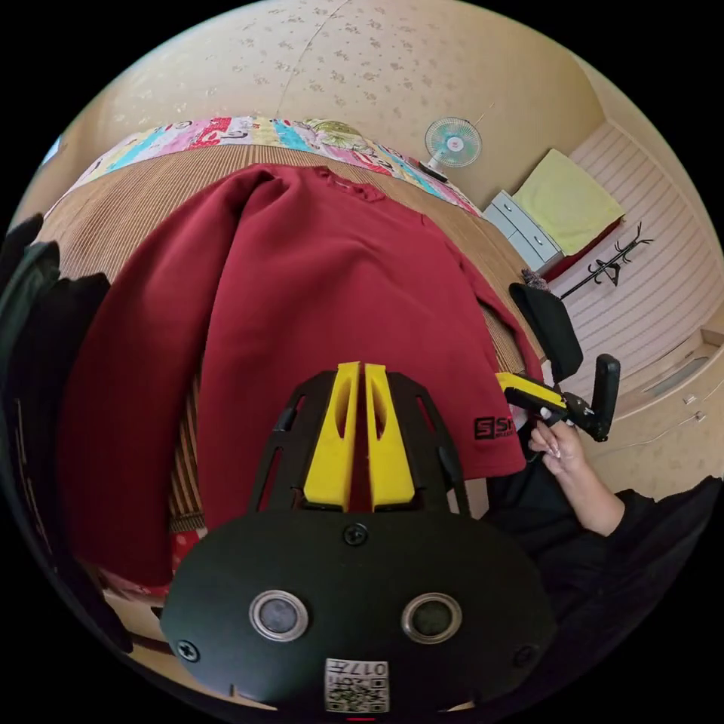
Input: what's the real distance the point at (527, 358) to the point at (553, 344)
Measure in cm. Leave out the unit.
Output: 37.6
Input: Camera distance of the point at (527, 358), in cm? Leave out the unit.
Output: 68.1
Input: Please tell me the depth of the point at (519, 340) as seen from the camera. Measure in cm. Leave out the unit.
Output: 70.2
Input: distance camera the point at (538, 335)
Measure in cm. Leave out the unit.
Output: 87.6
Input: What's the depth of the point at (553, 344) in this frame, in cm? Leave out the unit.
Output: 83.0
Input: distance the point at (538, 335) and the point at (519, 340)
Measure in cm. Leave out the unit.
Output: 34.4
